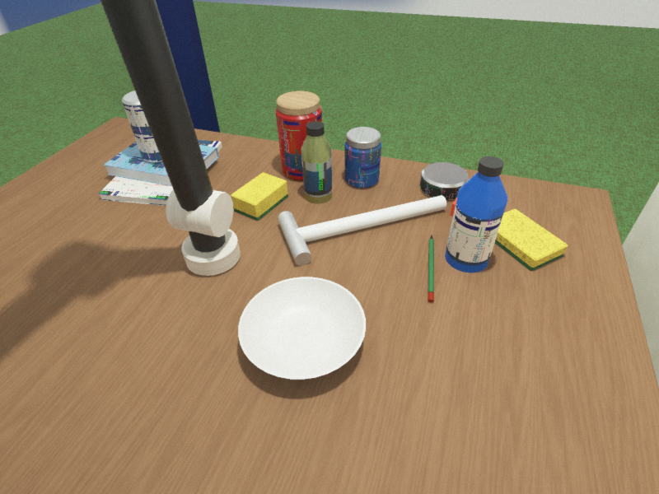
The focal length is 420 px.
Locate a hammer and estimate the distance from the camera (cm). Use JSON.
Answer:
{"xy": [349, 224], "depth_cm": 69.2}

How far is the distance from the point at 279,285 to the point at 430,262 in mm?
230

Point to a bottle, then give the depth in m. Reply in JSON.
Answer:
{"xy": [316, 165], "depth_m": 0.719}

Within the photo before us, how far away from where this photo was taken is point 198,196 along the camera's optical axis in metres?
0.561

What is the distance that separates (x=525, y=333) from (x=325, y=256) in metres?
0.302

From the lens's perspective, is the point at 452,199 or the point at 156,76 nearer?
the point at 156,76

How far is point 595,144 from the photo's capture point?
2355mm

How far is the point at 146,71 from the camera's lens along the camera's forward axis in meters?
0.439

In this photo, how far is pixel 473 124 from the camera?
2.568 meters

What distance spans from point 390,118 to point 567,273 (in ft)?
7.230

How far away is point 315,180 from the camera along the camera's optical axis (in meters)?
0.739

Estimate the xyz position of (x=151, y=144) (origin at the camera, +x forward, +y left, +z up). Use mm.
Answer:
(792, 333, 192)

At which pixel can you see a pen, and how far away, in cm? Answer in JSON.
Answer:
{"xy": [431, 270], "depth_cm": 62.6}

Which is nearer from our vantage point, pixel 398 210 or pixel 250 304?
pixel 250 304

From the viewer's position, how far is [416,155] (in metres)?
2.309

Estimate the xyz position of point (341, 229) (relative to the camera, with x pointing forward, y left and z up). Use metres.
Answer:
(0.690, -0.019, 0.029)

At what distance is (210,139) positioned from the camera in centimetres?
96.9

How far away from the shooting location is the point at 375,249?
26.64 inches

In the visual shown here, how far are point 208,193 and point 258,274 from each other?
14.3cm

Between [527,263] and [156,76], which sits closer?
[156,76]
